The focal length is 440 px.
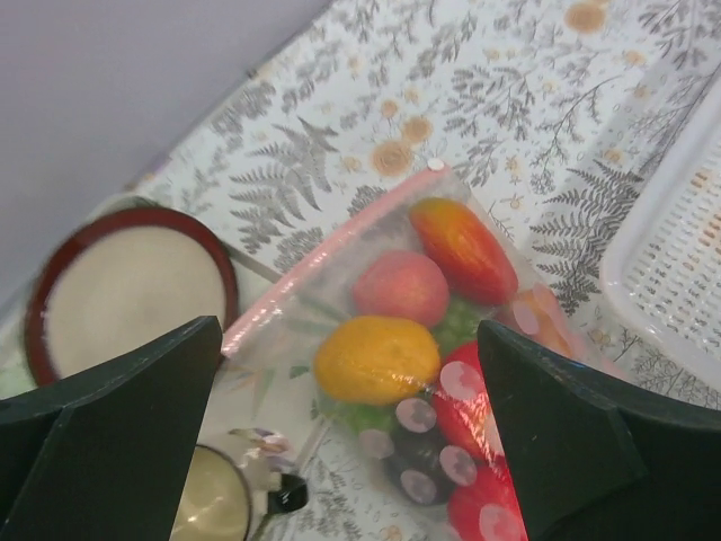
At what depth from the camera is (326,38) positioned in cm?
48.7

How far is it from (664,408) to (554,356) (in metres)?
0.032

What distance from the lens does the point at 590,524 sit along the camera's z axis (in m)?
0.080

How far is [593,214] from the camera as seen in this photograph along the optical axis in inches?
16.23

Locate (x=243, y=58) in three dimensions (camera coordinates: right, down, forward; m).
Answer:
(-0.116, -0.234, 0.474)

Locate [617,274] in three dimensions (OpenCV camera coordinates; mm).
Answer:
(178, 0, 292)

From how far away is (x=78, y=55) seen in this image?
0.343 metres

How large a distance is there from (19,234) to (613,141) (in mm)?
575

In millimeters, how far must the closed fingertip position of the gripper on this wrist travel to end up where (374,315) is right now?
180

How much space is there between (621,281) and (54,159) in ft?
1.522

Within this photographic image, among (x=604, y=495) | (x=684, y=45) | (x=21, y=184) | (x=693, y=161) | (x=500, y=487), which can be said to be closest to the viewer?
(x=604, y=495)

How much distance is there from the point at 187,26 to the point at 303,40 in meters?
0.137

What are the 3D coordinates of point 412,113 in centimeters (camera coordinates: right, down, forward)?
(6.3, -16.6, 45.5)

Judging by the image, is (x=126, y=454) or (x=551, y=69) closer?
(x=126, y=454)

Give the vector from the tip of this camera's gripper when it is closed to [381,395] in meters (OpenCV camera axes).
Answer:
(0.022, 0.064, 0.151)

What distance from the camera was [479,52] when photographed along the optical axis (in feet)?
1.529

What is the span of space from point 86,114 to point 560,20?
481 mm

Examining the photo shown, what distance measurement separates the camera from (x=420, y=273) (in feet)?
1.125

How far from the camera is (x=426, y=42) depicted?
47.5cm

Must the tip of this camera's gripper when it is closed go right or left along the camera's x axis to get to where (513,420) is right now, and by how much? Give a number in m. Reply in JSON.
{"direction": "right", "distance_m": 0.044}

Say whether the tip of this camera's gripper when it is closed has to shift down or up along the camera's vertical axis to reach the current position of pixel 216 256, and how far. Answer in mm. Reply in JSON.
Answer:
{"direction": "up", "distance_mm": 35}

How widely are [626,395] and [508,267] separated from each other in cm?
29.0

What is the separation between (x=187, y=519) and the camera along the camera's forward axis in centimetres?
30.7

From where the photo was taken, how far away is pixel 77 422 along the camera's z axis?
7.3 centimetres

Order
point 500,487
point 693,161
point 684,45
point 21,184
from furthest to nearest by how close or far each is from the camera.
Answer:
point 684,45 > point 693,161 > point 21,184 > point 500,487

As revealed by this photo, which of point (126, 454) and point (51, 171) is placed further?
point (51, 171)

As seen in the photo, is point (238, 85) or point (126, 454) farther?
point (238, 85)
